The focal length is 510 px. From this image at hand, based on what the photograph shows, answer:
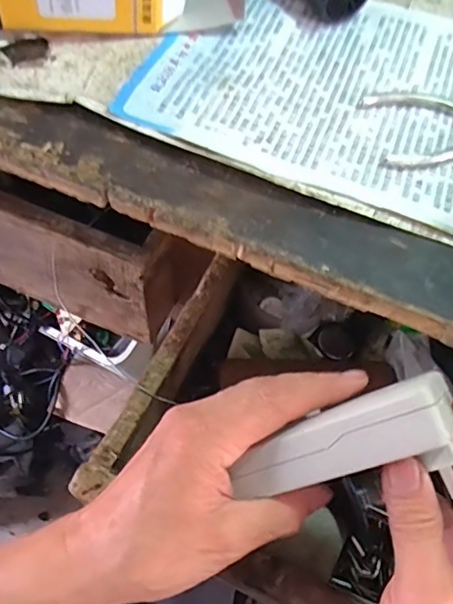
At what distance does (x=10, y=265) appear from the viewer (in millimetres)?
455

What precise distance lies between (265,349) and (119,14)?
0.892 feet

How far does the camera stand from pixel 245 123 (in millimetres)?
336

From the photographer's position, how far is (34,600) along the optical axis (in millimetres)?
228

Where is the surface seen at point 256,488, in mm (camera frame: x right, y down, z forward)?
(15, 94, 254)

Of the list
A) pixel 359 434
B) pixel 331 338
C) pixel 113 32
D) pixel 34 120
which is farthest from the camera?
pixel 331 338

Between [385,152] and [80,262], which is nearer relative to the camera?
[385,152]

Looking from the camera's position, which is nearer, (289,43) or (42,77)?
(42,77)

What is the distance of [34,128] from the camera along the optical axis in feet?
1.068

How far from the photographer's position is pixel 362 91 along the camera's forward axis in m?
0.366

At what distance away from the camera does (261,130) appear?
0.335 metres

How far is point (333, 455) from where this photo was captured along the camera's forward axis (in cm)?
23.8

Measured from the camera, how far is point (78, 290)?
1.422 feet

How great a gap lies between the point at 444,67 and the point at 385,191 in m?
0.136

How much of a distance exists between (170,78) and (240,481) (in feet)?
0.849

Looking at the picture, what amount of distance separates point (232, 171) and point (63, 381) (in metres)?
0.698

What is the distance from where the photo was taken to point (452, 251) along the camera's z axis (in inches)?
11.85

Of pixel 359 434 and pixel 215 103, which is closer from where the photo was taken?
pixel 359 434

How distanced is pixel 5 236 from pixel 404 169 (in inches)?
11.64

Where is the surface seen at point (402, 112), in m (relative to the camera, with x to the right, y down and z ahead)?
(0.121, -0.130, 0.359)

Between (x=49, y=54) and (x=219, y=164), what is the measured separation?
0.499 ft

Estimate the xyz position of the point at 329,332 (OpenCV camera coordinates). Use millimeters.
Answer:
(91, 28, 456)

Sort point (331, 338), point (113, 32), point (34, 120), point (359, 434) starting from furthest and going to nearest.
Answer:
point (331, 338) > point (113, 32) > point (34, 120) > point (359, 434)
